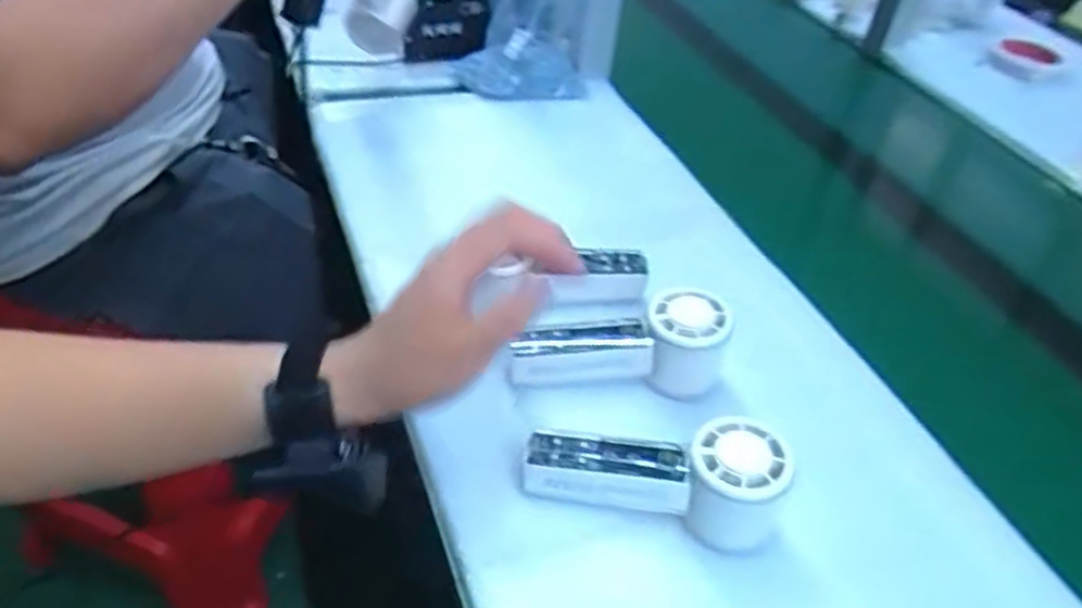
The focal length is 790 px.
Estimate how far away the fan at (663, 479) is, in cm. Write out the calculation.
Edge pixels: (532, 431), (783, 504)
Physical span ≈ 15.6 cm
Span in the image = √((783 − 532)² + (504 − 431)²) = 261 px
Depth = focal length × physical span ÷ span in the image = 790 × 15.6 ÷ 261 = 47.2 cm
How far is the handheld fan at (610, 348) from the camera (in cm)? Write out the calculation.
Edge pixels: (508, 344), (727, 343)
Physical span ≈ 15.2 cm
Span in the image = √((727 − 508)² + (344 − 343)²) = 219 px
Depth = focal length × physical span ÷ span in the image = 790 × 15.2 ÷ 219 = 54.8 cm
